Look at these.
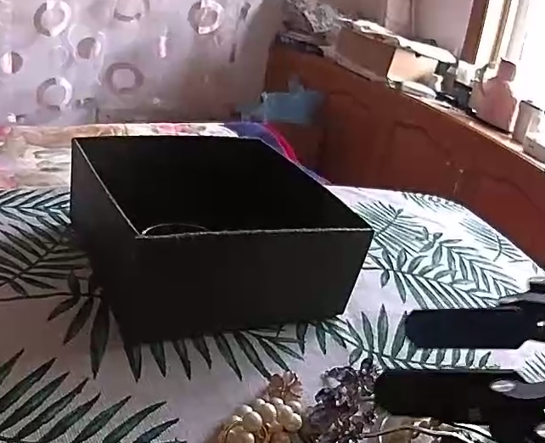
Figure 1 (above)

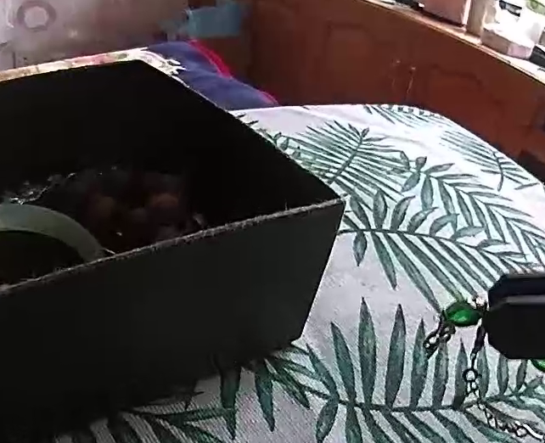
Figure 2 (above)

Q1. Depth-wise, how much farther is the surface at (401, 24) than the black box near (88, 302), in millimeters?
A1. 1290 mm

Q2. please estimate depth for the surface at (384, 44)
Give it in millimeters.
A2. 1454 mm

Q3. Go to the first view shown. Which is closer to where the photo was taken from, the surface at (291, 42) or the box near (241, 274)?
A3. the box near (241, 274)

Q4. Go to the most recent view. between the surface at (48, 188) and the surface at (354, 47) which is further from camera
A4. the surface at (354, 47)

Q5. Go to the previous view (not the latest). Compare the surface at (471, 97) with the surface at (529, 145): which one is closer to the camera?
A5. the surface at (529, 145)

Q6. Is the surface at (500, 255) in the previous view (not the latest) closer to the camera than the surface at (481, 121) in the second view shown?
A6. yes

